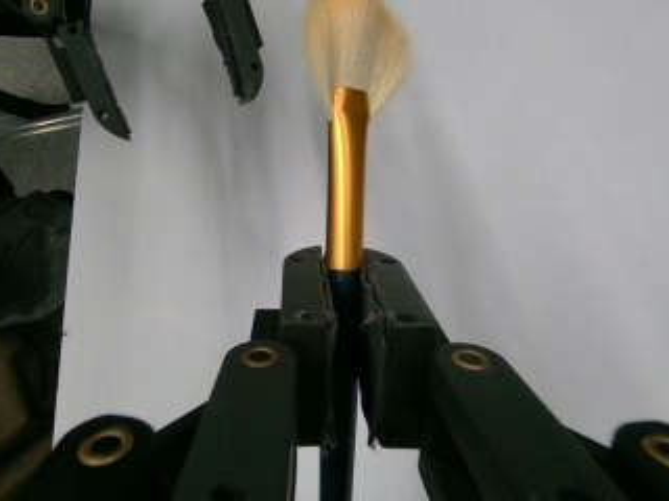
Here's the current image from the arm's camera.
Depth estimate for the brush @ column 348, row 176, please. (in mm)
That's 89 millimetres.
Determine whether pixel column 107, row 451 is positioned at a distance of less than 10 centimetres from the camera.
Yes.
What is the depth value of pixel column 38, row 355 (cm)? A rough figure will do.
I'd estimate 30 centimetres.
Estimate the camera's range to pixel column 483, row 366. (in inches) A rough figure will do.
3 inches.
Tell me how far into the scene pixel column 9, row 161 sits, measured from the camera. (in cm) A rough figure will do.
Looks like 110 centimetres.
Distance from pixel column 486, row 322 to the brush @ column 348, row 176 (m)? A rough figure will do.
It's about 0.14 metres.
